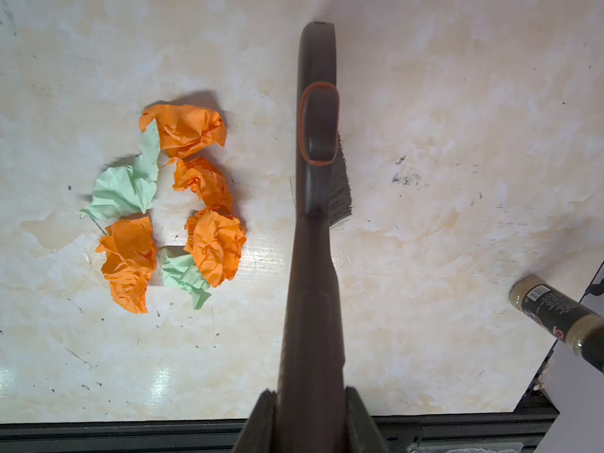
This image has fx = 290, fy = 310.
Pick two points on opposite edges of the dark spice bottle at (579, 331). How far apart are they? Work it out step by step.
True size ≈ 3.6 cm
Opposite edges: (570, 347), (592, 311)
Apparent size = sqrt((592 - 570)^2 + (347 - 311)^2) = 42 px
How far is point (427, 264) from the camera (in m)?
0.29
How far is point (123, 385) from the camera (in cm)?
30.5
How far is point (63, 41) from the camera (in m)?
0.19
